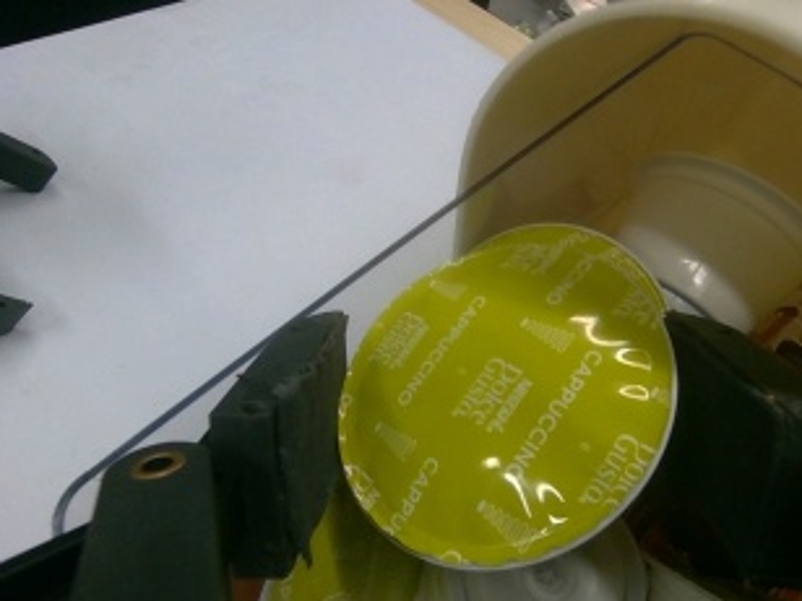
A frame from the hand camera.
Sweeping the white capsule at (717, 240) farther from the coffee capsule at (506, 396): fingers go on which side of the white capsule at (717, 240), right or left, in the camera view?
=> left
If a card slides sideways across the lens and the white capsule at (717, 240) is still visible after the coffee capsule at (506, 396) is hidden, which side did the card come from, right or left?
=> left
First claim: the coffee capsule at (506, 396) is closer to the camera than the white capsule at (717, 240). Second claim: the white capsule at (717, 240) is closer to the camera than the coffee capsule at (506, 396). Which should be accepted, the first claim or the second claim?
=> the first claim
